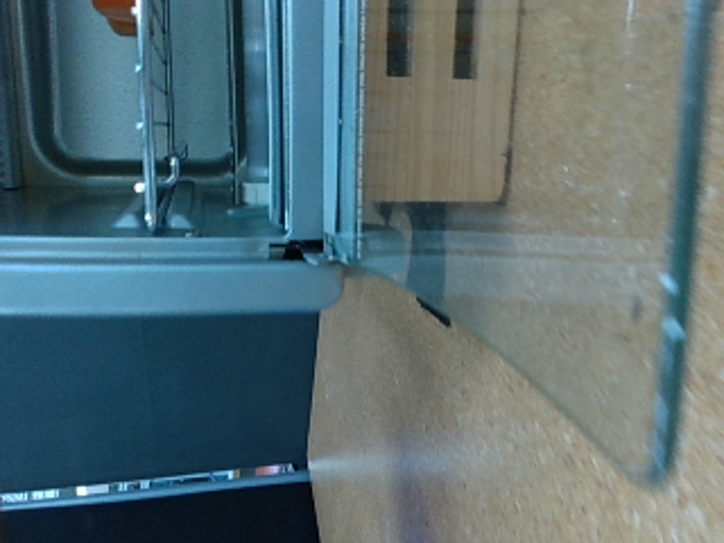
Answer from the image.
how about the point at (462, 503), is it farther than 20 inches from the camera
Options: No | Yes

No

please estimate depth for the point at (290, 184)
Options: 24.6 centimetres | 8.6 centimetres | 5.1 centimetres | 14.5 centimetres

24.6 centimetres

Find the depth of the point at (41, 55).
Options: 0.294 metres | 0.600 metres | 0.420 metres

0.420 metres

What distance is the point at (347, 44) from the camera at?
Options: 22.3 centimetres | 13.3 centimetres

22.3 centimetres

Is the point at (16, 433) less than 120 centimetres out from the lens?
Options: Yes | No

Yes

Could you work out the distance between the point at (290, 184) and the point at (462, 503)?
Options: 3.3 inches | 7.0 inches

7.0 inches

